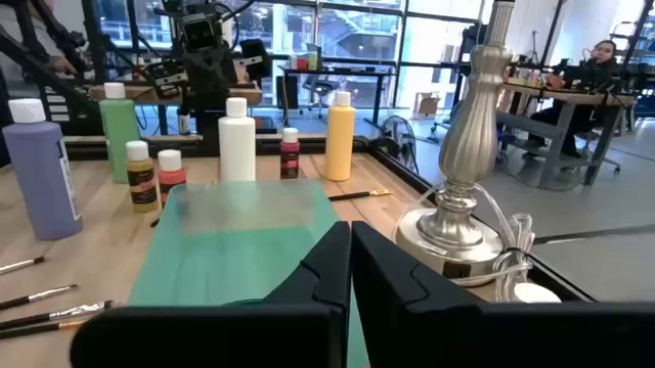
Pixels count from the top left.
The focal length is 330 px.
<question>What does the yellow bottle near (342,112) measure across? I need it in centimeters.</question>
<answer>4.8 cm</answer>
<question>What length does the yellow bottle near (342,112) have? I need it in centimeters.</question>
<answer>16.4 cm</answer>
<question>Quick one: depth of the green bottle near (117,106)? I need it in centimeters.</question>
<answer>51.5 cm</answer>
